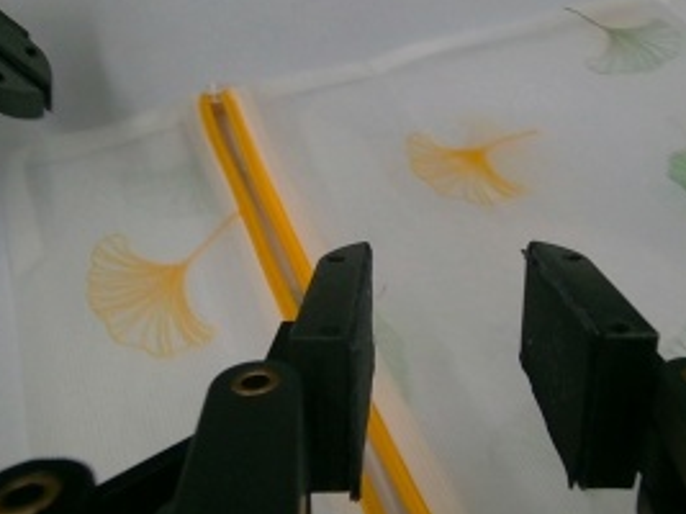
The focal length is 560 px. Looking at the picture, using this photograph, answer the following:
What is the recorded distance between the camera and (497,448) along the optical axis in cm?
16.5

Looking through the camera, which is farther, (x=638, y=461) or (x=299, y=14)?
(x=299, y=14)

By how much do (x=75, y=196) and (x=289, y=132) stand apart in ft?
0.283

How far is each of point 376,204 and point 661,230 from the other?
0.111m

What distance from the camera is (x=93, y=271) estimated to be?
0.206 meters

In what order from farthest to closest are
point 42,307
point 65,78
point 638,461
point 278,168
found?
1. point 65,78
2. point 278,168
3. point 42,307
4. point 638,461

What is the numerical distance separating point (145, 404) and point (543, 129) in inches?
7.41

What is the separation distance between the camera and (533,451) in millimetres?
164

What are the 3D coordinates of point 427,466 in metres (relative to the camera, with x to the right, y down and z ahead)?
(0.025, 0.062, 0.164)

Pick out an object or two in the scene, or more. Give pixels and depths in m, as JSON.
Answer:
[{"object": "zipper", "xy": [245, 199], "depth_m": 0.222}]

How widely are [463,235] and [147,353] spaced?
116mm

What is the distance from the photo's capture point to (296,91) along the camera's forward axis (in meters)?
0.256

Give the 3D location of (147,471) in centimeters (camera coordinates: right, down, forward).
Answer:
(-2.2, 2.4, 6.6)

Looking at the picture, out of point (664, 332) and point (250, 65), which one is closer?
point (664, 332)

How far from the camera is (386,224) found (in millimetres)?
211

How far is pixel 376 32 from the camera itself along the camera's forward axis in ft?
0.917

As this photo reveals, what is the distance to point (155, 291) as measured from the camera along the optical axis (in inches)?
7.89

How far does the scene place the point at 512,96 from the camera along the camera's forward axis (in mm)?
248
